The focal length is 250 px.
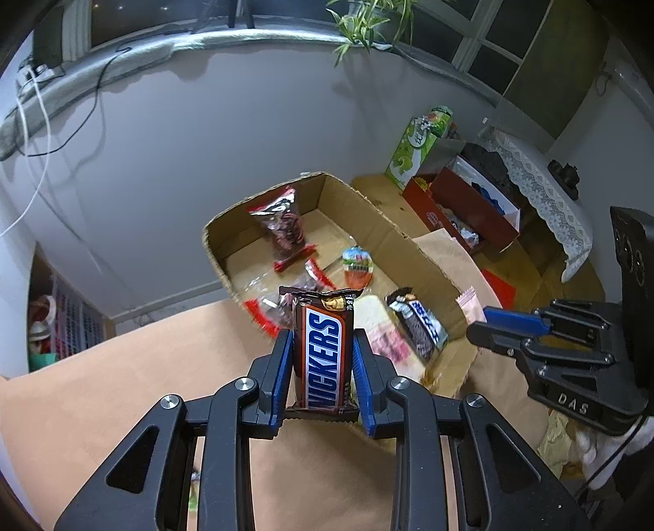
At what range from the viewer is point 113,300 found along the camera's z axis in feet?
2.13

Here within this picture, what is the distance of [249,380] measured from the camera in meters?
0.08

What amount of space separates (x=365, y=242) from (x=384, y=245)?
0.087ft

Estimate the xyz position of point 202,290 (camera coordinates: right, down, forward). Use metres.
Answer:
(-0.470, 0.074, 0.905)

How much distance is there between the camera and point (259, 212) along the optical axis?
9.38 inches

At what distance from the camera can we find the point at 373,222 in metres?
0.27

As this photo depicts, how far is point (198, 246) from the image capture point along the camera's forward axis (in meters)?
0.70

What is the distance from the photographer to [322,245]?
0.965 ft

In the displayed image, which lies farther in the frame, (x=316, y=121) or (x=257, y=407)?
(x=316, y=121)

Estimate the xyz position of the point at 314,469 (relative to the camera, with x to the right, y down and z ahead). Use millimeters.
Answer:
(-7, 179, 176)

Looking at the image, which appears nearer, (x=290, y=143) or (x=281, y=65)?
(x=281, y=65)

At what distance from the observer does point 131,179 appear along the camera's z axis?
396 mm

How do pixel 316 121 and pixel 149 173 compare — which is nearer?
pixel 149 173

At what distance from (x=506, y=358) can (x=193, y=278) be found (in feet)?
2.98

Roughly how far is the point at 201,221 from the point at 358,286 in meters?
0.53

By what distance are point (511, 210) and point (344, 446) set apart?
0.87m

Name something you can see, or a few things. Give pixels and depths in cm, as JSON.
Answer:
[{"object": "cardboard box", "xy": [413, 249], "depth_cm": 25.4}]

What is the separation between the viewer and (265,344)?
22.9 centimetres
